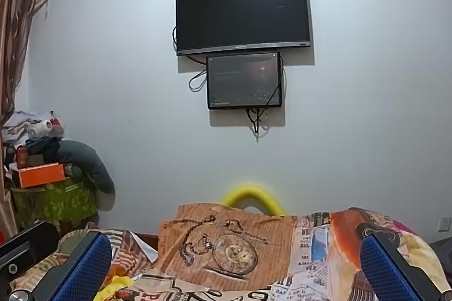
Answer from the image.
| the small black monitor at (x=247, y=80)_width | 392 millimeters |
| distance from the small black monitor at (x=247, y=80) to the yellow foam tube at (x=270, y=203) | 677 millimeters |
